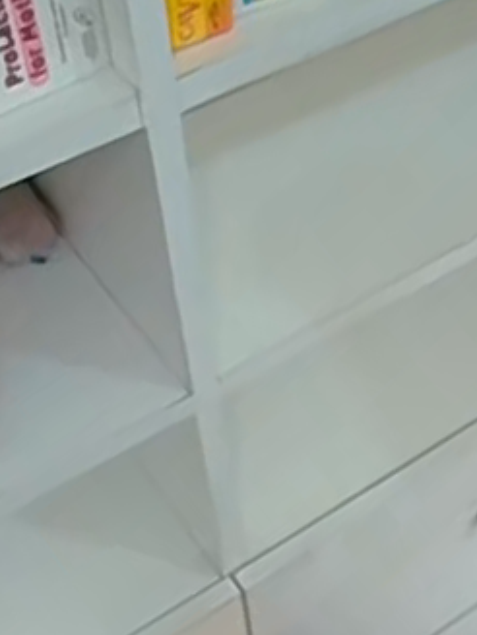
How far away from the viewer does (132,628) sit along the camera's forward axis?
84.6cm

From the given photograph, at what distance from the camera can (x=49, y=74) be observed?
507 millimetres

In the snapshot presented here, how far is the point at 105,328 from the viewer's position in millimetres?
712

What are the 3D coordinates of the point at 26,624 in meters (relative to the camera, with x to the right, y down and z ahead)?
(-0.159, 0.231, 0.834)

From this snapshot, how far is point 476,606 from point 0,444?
65.9cm

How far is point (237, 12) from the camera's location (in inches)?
21.22

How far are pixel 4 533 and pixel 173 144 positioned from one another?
1.359ft

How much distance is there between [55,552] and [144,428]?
8.86 inches

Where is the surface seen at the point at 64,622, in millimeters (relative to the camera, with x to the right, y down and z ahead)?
(-131, 232, 839)

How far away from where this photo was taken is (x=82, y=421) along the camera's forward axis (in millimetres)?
672

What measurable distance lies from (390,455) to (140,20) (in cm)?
49.7

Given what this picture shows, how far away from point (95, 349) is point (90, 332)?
16mm

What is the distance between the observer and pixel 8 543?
0.837 metres

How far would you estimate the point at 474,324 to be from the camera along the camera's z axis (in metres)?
1.085

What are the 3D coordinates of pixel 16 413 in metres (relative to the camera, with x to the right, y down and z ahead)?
(-0.136, 0.059, 0.681)

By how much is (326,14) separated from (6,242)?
288 millimetres

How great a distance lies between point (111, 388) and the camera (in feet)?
2.237

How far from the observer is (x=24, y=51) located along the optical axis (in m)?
0.493
